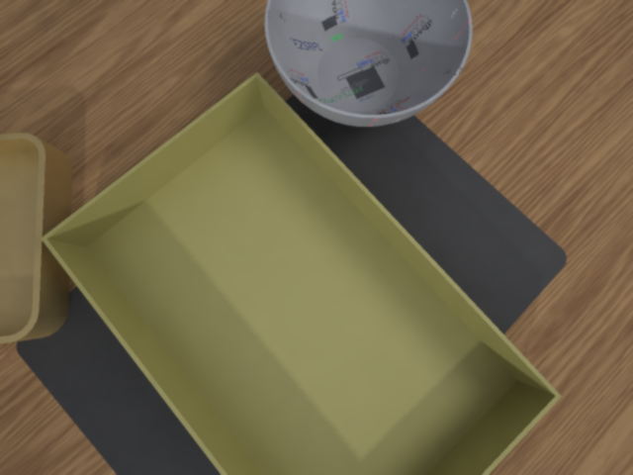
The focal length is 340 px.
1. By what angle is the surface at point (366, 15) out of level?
46 deg
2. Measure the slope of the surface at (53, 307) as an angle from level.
90 deg
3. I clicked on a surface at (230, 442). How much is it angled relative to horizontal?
90 deg
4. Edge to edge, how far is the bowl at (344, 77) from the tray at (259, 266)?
0.9 cm
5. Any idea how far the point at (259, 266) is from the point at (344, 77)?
19.4 cm
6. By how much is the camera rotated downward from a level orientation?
80 deg
